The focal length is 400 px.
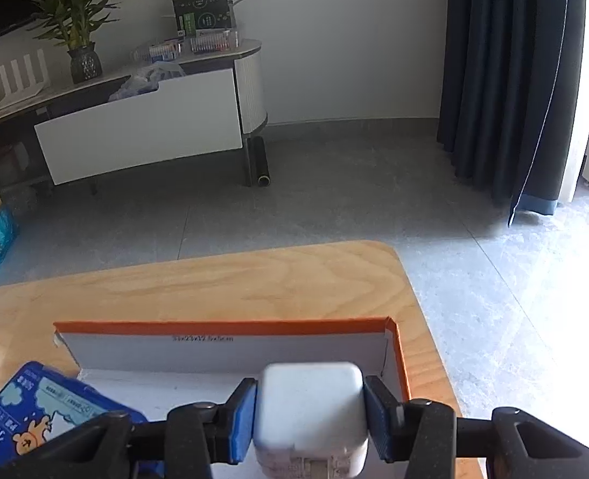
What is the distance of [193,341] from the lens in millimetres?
230

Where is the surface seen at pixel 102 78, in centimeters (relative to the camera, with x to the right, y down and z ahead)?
(-56.8, -49.2, 103.2)

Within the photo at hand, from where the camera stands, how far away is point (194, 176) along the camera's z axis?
134.2 cm

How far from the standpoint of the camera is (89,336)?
236 millimetres

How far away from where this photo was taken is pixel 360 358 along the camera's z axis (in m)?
0.23

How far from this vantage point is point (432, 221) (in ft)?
3.42

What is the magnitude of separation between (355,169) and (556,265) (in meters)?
0.69

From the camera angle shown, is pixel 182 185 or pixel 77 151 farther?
pixel 182 185

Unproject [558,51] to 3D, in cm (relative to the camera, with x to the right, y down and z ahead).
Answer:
(58.5, -45.0, 69.5)

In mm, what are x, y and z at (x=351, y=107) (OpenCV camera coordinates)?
(208, -500, 1449)

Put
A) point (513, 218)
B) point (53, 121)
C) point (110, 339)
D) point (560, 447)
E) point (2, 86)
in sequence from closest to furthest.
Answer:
point (560, 447), point (110, 339), point (53, 121), point (513, 218), point (2, 86)

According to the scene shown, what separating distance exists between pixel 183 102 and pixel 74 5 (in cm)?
52.6

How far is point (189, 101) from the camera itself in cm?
96.9

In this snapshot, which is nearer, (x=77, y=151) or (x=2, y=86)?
(x=77, y=151)

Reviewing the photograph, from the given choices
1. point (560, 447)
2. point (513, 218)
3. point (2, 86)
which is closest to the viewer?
point (560, 447)

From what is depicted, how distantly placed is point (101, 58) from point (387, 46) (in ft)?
3.32

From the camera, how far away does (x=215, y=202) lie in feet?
3.90

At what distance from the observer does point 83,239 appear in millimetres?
1110

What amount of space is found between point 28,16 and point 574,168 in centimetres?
183.8

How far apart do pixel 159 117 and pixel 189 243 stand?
1.140 ft

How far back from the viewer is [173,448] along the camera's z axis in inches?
2.69

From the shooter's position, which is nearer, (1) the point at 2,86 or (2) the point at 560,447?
(2) the point at 560,447

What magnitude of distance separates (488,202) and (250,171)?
0.73 m
